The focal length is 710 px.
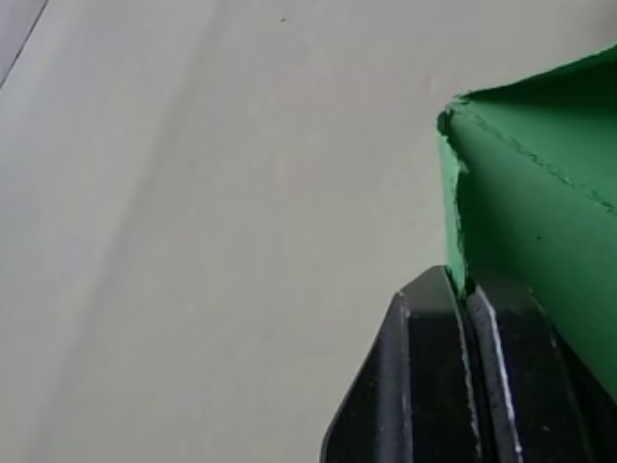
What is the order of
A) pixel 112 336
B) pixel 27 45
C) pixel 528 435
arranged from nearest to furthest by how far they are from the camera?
pixel 528 435
pixel 112 336
pixel 27 45

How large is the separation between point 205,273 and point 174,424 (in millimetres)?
30

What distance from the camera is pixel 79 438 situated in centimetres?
13.3

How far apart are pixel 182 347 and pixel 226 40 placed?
82 mm

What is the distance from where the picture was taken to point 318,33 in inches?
6.64

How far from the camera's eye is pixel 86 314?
0.148 metres

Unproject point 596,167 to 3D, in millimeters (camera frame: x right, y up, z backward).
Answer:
(48, 11, -112)

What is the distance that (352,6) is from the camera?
6.69 inches

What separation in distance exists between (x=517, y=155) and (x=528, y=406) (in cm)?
6.3

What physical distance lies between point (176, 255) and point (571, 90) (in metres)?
0.083

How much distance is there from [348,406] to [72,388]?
89mm

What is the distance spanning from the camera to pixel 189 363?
0.132 m

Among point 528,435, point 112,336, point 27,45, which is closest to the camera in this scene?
point 528,435

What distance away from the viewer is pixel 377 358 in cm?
7.1

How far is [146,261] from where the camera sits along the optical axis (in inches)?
5.89

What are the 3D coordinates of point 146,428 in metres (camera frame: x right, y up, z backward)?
(-0.028, -0.035, -0.129)

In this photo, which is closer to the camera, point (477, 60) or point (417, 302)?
point (417, 302)

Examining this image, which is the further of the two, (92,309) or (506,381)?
(92,309)

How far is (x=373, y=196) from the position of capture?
134 mm

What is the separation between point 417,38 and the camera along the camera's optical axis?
0.155 meters

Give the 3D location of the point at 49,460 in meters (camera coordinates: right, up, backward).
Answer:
(-0.046, -0.041, -0.133)

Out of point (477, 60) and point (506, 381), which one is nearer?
point (506, 381)
